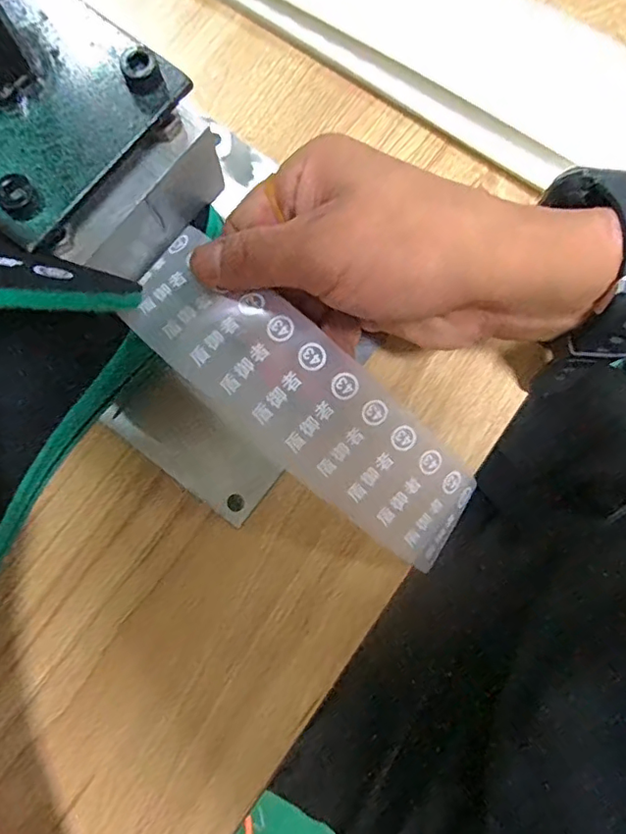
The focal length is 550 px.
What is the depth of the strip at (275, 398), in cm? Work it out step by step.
Opposite edges: (146, 273), (453, 529)
Real span ≈ 15.5 cm
Apparent span = √((453 - 146)² + (529 - 273)²) = 400 px
Depth = focal length · real span / apparent span = 550 · 15.5 / 400 = 21.3 cm
